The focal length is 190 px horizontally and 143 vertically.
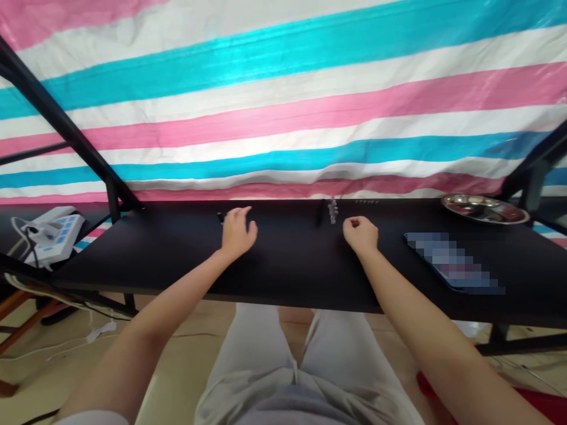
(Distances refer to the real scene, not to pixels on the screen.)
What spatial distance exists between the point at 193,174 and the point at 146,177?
0.561 ft

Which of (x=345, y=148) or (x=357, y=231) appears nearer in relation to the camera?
(x=357, y=231)

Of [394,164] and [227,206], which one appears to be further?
[227,206]

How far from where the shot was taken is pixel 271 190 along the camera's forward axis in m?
0.60

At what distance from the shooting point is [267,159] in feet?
1.64

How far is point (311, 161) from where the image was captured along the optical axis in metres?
0.53

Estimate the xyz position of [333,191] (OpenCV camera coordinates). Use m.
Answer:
(0.146, -0.085, 0.601)

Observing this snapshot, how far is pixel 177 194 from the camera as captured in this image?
0.60 m

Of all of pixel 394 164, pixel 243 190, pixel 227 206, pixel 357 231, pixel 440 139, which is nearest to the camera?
pixel 357 231

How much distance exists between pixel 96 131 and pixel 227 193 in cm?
40.2

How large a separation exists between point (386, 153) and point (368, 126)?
0.339ft

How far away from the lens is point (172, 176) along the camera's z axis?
0.54 m

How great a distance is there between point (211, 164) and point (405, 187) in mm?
551

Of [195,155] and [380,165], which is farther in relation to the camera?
[380,165]

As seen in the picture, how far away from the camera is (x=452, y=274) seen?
1.389ft

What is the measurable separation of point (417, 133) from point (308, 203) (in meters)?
0.32

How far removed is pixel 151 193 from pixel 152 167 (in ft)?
0.51

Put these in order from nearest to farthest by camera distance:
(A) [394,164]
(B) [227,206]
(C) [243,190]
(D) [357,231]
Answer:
1. (D) [357,231]
2. (A) [394,164]
3. (C) [243,190]
4. (B) [227,206]

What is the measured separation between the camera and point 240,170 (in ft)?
1.75

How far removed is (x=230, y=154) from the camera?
466mm

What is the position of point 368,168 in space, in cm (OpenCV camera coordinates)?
(21.7, -15.6, 54.2)

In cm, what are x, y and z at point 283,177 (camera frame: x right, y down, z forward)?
(-0.4, -13.4, 54.5)

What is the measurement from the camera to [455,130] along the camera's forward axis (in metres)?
0.45
